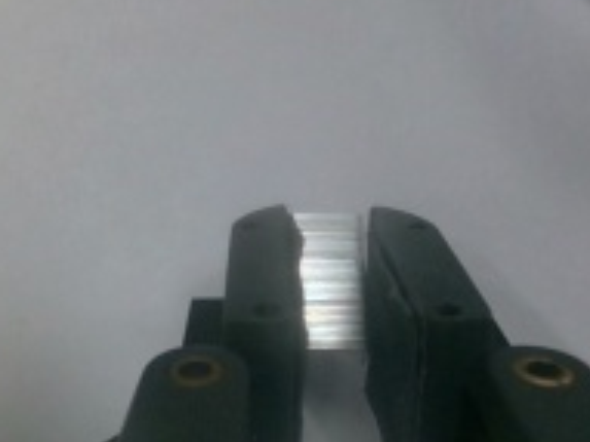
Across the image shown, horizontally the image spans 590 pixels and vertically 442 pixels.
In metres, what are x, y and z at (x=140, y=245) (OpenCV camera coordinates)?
(-0.029, 0.005, 0.127)

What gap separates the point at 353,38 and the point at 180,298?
0.073m

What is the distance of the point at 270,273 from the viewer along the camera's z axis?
0.081 m

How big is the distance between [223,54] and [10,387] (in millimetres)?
84

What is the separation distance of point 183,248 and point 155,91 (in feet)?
0.132

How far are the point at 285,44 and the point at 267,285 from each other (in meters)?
0.088

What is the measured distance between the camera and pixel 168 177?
135mm

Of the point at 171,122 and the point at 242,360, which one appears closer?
the point at 242,360

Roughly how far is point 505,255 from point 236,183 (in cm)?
5.3

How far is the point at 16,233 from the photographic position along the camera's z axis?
128 millimetres

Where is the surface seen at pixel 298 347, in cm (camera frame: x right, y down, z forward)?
(0.0, 1.4, 7.2)

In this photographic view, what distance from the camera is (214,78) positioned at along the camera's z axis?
148 millimetres

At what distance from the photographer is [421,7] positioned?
159 mm

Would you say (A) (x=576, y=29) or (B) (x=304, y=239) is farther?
(A) (x=576, y=29)

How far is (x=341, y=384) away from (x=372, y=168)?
45 mm

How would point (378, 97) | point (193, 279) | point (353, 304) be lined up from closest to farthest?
point (353, 304)
point (193, 279)
point (378, 97)

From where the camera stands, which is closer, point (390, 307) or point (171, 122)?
point (390, 307)

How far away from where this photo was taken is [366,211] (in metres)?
0.130

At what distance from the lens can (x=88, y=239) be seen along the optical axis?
12.8 centimetres

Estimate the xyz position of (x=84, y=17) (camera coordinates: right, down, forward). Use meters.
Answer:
(-0.050, -0.049, 0.158)

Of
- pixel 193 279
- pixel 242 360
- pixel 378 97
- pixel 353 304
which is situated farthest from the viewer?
pixel 378 97

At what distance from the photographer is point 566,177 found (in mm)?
134

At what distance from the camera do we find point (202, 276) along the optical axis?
12.3 cm
